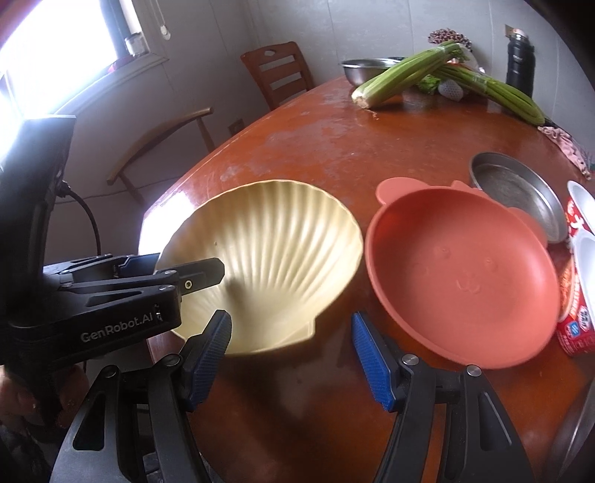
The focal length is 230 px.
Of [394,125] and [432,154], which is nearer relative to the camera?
[432,154]

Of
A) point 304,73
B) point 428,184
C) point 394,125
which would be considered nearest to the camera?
point 428,184

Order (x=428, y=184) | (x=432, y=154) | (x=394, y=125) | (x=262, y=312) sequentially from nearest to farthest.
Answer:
1. (x=262, y=312)
2. (x=428, y=184)
3. (x=432, y=154)
4. (x=394, y=125)

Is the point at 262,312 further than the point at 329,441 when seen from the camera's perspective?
Yes

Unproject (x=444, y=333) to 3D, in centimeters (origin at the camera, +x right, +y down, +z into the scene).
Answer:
(8.9, 4.7, 10.8)

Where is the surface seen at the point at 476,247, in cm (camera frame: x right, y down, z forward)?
(13.6, -0.5, 13.0)

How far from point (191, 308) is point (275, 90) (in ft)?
3.57

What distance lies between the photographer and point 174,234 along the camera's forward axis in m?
0.17

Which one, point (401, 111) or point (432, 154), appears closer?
point (432, 154)

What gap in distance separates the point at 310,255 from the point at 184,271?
0.267 feet

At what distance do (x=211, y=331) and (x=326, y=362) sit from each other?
0.229 ft

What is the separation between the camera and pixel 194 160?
2.989 feet

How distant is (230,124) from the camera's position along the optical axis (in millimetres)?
1049

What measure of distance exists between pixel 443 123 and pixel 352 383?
1.270ft

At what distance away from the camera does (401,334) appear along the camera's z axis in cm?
12.1

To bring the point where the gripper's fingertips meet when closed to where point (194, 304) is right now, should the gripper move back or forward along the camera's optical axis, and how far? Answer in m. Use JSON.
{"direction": "forward", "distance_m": 0.022}

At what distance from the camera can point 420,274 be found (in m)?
0.14

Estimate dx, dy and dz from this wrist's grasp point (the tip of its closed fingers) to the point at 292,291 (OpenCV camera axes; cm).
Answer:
(-0.2, -1.3, 1.6)

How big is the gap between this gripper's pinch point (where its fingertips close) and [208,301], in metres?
0.07

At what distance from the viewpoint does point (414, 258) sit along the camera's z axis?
0.14 m

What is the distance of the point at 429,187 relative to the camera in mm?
148

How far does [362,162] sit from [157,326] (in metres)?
0.24

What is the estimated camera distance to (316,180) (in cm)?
22.3

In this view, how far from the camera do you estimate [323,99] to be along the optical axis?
0.39 metres

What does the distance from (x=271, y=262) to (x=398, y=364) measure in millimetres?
111

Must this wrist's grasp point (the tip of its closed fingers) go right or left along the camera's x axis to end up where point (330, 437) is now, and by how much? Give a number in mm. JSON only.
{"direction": "right", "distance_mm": 19}

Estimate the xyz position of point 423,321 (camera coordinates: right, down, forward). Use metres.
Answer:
(0.077, 0.040, 0.116)
